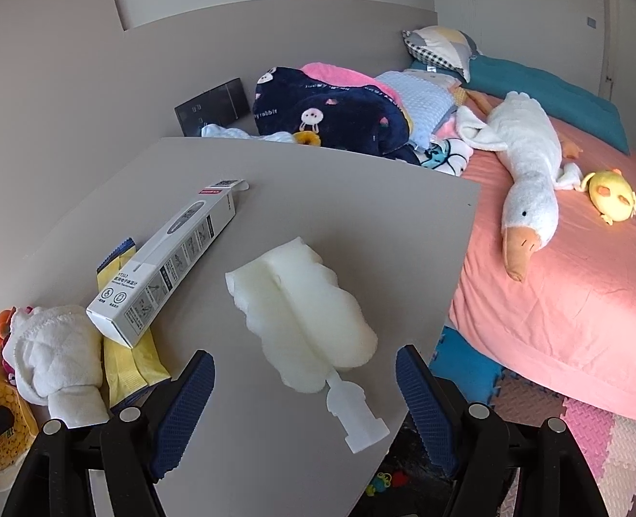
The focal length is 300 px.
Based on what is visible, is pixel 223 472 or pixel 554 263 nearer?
pixel 223 472

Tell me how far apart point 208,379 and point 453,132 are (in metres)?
0.876

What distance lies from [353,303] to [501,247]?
1.886 feet

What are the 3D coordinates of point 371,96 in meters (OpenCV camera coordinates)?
(0.095, -0.280, 0.455)

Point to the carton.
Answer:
(21, 426)

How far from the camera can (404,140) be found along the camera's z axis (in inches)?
18.61

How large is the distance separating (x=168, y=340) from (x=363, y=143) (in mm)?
392

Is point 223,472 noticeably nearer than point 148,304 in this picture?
Yes

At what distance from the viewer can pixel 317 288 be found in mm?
138

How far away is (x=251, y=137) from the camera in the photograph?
49.9 centimetres

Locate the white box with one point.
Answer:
(165, 261)

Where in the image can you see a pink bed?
(595, 266)

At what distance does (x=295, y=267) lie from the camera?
0.150 meters

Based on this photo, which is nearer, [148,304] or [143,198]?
[148,304]

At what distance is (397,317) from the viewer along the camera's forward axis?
6.28 inches

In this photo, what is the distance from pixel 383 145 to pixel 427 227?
0.299m

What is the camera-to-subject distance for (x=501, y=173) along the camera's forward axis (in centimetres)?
70.1

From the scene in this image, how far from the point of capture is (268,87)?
20.01 inches

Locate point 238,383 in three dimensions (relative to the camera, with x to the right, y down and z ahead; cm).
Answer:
(-4.2, 6.5, 14.2)

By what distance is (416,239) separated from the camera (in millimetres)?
198
